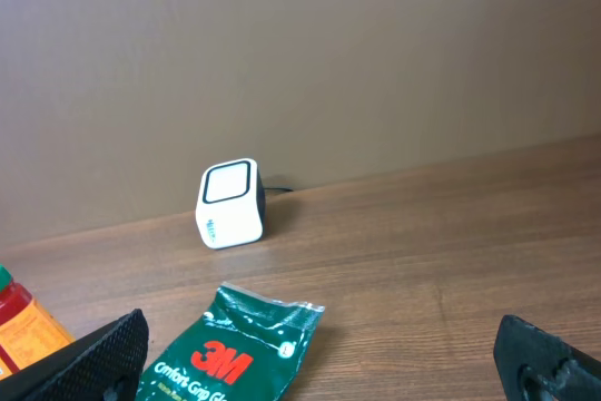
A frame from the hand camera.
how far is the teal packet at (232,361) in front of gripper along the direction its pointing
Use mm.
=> Roughly 150 millimeters
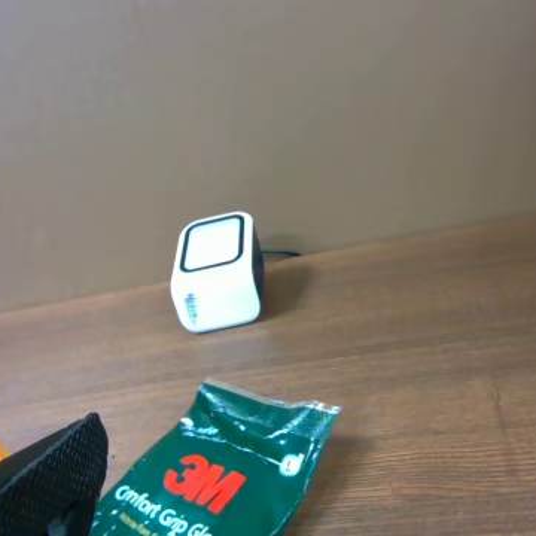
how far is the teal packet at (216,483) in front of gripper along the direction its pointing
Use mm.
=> Roughly 151 millimeters
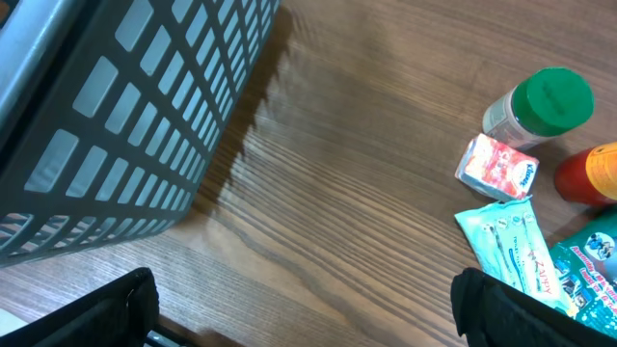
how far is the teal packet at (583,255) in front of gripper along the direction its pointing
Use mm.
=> Roughly 190 millimeters
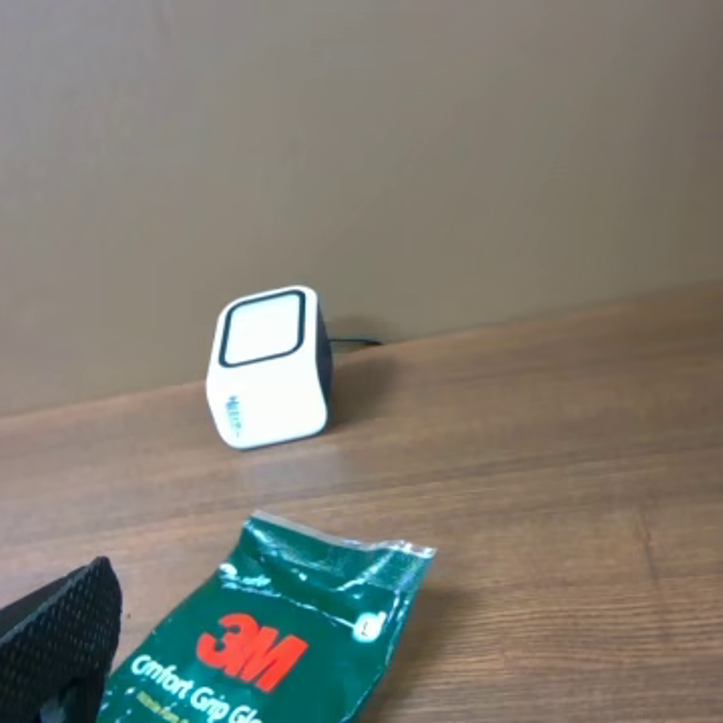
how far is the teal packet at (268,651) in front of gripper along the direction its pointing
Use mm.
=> Roughly 151 millimeters
